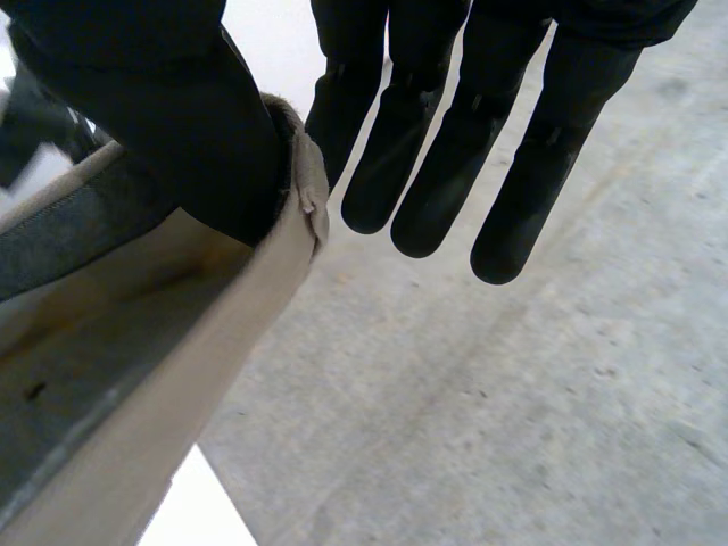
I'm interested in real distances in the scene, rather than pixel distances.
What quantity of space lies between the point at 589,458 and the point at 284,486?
0.47 m

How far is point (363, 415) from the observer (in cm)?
74.5

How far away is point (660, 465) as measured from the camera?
0.58m

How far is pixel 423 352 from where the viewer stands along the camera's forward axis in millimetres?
751

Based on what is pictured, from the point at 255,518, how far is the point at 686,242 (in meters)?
0.81

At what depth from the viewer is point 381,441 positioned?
0.72 metres

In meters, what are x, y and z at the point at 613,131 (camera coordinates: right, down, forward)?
(0.448, -0.244, 0.785)

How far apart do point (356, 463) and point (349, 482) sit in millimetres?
31

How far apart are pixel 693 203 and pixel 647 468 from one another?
1.339ft

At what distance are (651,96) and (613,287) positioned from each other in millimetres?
371

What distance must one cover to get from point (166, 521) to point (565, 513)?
21.20 inches

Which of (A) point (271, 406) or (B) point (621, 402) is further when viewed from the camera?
(A) point (271, 406)

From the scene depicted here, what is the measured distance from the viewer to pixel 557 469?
621 millimetres

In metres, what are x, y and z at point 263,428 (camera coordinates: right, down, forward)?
(-0.172, 0.283, 0.797)

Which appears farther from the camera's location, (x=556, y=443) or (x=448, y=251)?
(x=448, y=251)

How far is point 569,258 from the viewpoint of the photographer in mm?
727

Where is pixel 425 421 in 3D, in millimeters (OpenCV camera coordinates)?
(104, 241, 708)

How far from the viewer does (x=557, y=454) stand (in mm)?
629

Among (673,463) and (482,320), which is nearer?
(673,463)

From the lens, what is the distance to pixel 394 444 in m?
0.71

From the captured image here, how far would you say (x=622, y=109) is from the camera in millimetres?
794
